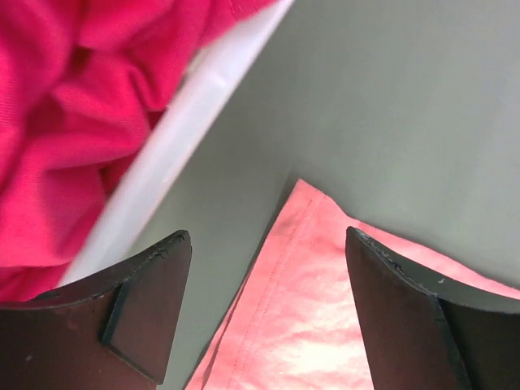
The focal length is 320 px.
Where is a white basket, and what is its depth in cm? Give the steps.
Pixel: (179, 138)
Edges: (154, 129), (191, 153)
Size in the image = sqrt((191 - 154)^2 + (153 - 129)^2) = 44 px
True size: about 1.4 cm
Depth = focal length * true size / size in the image = 320 * 1.4 / 44 = 10.2 cm
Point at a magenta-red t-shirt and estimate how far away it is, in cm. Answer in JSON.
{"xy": [72, 123], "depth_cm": 8.8}
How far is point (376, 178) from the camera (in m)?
0.212
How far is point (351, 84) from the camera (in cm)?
20.6
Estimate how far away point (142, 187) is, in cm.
10.3
